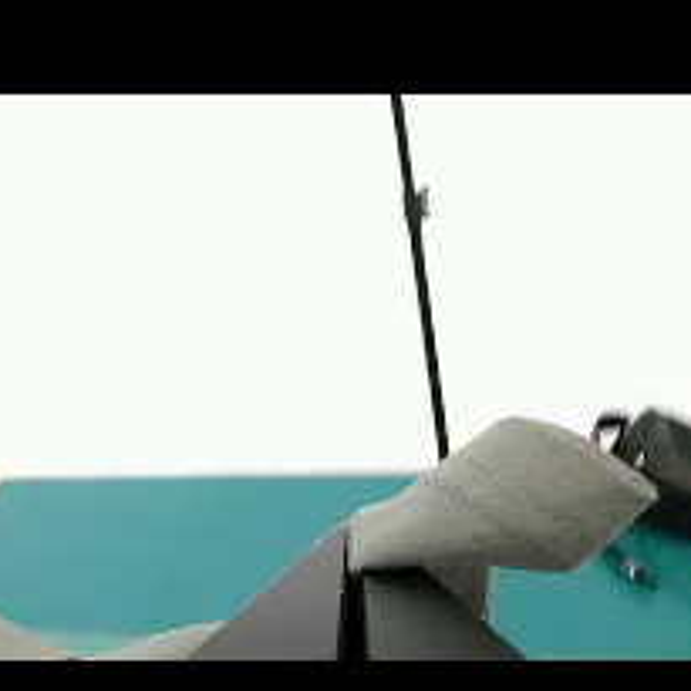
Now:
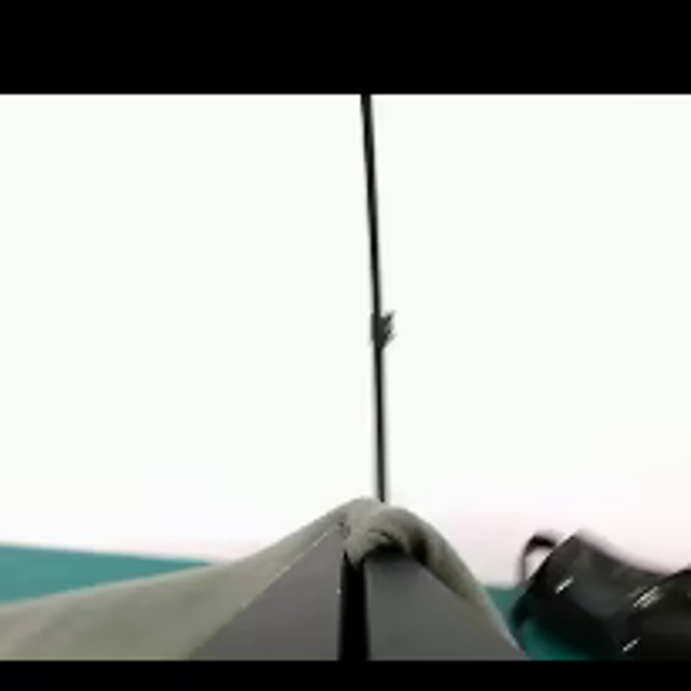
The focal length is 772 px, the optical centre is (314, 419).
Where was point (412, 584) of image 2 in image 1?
on the gripper
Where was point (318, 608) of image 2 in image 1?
on the gripper
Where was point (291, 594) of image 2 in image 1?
on the gripper
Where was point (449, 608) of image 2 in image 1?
on the gripper
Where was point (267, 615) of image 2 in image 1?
on the gripper
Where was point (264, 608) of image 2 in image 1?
on the gripper
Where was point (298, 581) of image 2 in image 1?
on the gripper
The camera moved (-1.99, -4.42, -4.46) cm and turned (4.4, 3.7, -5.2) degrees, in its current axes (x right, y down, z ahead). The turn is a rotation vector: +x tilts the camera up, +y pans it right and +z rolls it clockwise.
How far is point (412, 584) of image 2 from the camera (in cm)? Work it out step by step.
In image 1: it moves with the camera, so can't triangulate
Estimated depth: about 13.2 cm
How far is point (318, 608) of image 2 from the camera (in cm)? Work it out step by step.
In image 1: it moves with the camera, so can't triangulate
Estimated depth: about 12.3 cm
